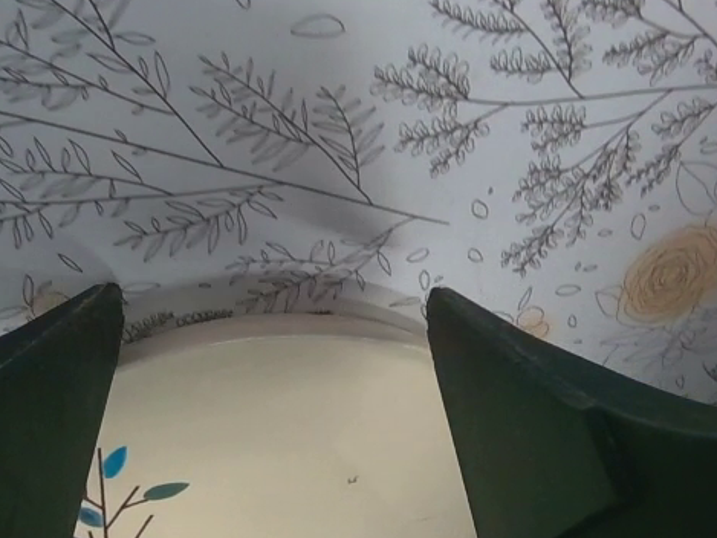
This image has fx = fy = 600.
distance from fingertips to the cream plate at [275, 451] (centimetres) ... 6.3
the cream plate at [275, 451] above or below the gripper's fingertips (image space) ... below
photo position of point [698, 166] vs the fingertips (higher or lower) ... higher
